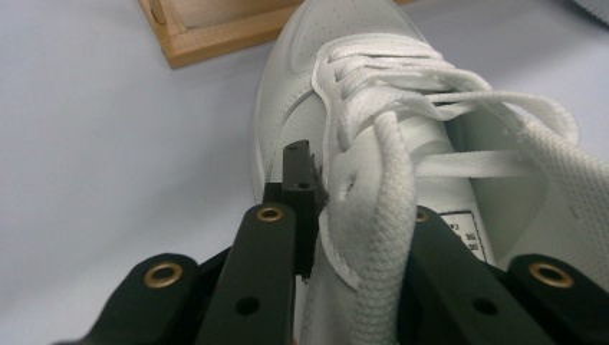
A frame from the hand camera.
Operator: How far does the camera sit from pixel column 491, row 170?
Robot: About 93mm.
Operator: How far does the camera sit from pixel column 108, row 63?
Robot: About 205mm.
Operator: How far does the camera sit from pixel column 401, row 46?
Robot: About 122mm.
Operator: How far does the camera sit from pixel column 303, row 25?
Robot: About 161mm.
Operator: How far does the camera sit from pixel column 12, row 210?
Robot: About 152mm.
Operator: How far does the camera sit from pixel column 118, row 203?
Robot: About 159mm.
